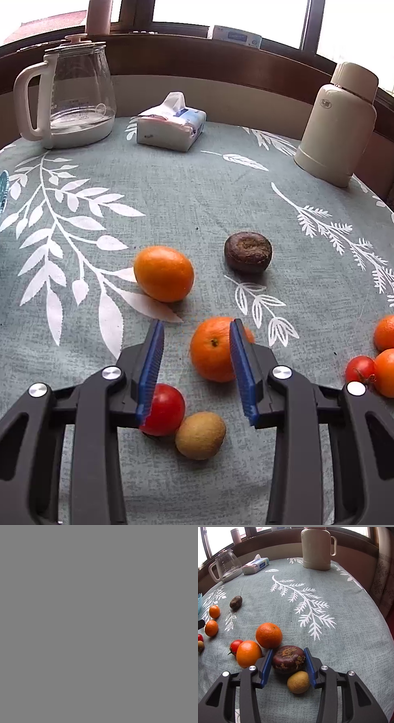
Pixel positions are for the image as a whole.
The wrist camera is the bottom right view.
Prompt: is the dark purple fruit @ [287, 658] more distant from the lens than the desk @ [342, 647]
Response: no

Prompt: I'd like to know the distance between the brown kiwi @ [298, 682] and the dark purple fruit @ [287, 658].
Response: 2.9 centimetres

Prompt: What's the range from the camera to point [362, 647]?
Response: 11.6 centimetres

